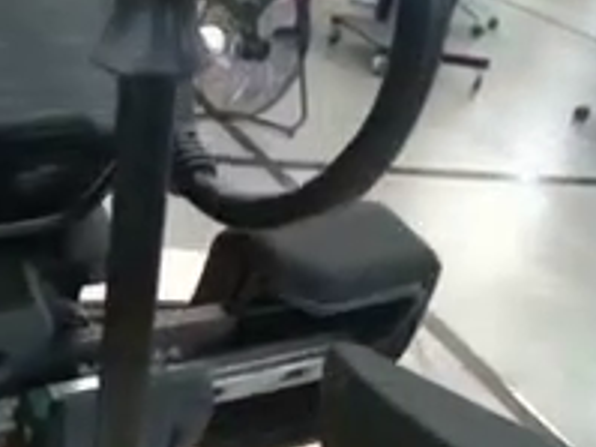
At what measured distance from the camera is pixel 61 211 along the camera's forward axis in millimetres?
162

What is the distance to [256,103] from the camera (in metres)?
4.001

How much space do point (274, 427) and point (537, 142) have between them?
461.3 centimetres

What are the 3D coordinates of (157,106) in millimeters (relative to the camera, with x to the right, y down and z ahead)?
(-14, -12, 99)

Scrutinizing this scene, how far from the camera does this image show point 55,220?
0.163 meters

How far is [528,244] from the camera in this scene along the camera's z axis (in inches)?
142.09

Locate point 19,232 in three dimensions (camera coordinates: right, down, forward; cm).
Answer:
(-4.7, 0.2, 16.3)

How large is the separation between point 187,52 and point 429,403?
41mm

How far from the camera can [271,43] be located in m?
4.015

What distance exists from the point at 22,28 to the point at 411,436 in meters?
0.086

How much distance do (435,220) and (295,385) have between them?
3408 mm

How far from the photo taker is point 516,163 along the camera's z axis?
4.359 metres

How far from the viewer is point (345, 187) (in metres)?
0.135

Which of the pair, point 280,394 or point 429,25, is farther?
point 280,394

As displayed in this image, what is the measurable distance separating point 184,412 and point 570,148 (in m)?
4.765

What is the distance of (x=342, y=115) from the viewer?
4.214 metres

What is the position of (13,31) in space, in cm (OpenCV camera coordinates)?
(-4.2, -2.8, 14.0)

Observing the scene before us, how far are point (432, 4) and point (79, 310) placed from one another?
0.084 meters

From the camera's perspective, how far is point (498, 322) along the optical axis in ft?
9.934
